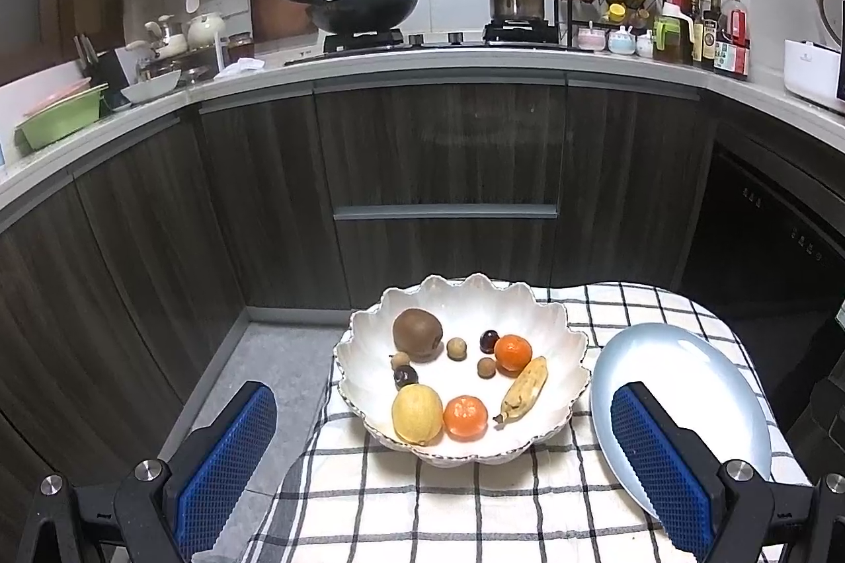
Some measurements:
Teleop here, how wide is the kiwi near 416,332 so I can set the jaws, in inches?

2.6 inches

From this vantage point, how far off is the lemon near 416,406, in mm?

389 millimetres

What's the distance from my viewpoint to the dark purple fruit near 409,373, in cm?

46.9 centimetres

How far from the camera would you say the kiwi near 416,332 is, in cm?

49.7 centimetres

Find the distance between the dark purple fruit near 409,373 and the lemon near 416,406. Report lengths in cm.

8.3 centimetres

